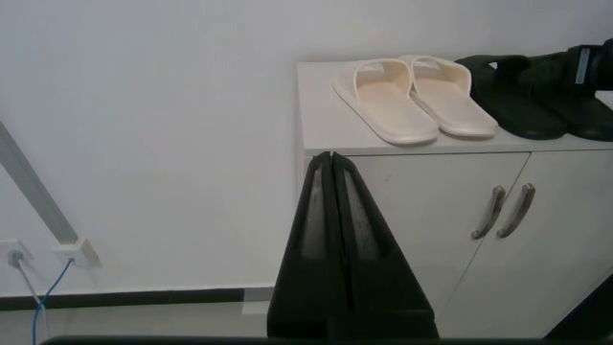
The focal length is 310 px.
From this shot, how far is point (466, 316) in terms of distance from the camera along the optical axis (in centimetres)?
50.3

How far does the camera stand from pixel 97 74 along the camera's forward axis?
18.08 inches

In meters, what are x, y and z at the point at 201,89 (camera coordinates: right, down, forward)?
(-0.161, -0.135, 0.485)

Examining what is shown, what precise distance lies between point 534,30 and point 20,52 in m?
0.759

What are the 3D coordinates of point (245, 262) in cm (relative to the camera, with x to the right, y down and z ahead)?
(-14.0, 20.2, 73.8)

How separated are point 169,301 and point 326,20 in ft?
2.467

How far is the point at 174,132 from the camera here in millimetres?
525

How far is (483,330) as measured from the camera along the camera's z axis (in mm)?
536

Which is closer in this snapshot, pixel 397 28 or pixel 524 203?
pixel 524 203

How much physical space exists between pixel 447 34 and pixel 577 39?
222mm

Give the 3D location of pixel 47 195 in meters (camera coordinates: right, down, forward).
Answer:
(-0.483, 0.037, 0.581)

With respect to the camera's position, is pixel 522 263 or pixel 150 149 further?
pixel 150 149

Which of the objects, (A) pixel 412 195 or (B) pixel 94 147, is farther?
(B) pixel 94 147

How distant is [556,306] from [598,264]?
10.8cm

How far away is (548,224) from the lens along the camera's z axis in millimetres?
371

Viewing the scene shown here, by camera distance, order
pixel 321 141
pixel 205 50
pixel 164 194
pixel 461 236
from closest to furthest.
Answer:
pixel 321 141 < pixel 461 236 < pixel 205 50 < pixel 164 194

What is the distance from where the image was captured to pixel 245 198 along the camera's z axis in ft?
2.029

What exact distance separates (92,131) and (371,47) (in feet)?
1.538

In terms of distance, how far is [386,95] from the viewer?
339 mm

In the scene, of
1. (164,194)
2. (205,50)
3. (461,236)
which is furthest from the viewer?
(164,194)

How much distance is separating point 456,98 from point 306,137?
0.582 ft

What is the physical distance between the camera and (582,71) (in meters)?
0.330

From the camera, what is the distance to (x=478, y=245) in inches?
15.22
